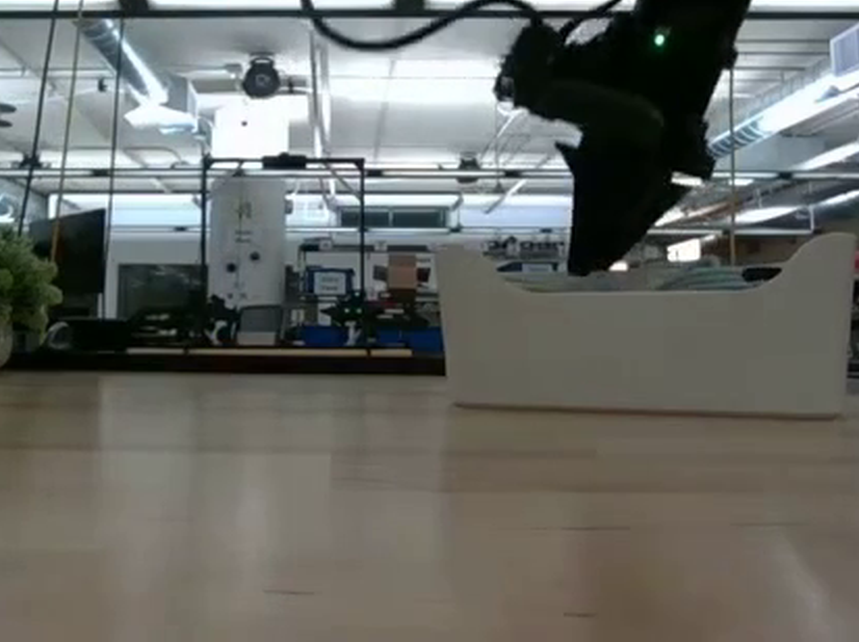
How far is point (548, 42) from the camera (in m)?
0.381
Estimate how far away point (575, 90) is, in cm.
32.2
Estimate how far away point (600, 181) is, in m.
0.378
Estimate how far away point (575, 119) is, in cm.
32.2
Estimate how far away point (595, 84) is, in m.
0.318
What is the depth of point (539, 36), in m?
0.384
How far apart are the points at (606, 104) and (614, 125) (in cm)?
1.1
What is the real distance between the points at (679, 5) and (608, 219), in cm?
11.5
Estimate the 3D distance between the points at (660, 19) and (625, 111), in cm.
8.8
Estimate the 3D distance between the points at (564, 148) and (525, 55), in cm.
6.3
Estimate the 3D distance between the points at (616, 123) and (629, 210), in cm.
7.1
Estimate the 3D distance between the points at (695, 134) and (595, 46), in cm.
7.3
